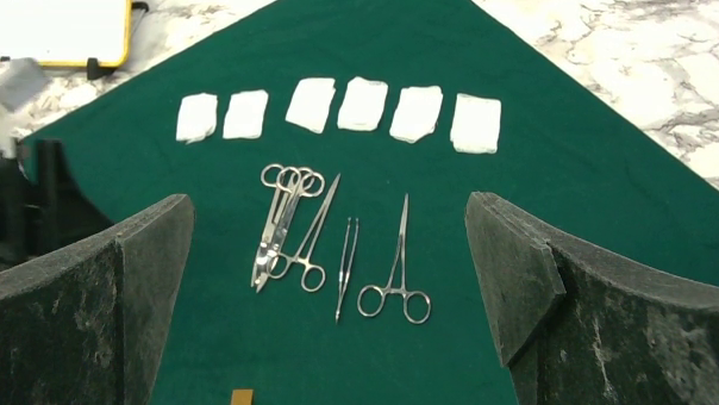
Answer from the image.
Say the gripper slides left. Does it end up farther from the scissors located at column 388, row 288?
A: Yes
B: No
A
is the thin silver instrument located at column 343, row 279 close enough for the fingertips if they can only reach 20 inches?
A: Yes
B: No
A
